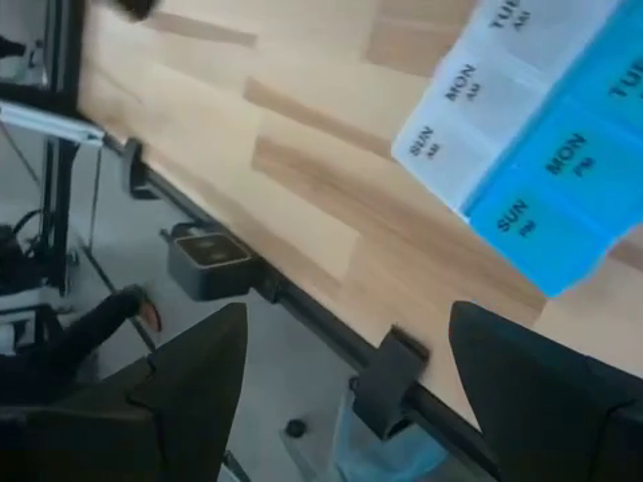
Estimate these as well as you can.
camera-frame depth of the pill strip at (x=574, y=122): 14.3 centimetres
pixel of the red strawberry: Can't see any red strawberry
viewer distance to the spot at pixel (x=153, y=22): 41.1 centimetres
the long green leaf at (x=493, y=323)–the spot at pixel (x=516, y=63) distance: Can't see any long green leaf
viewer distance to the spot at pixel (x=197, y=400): 7.1 centimetres
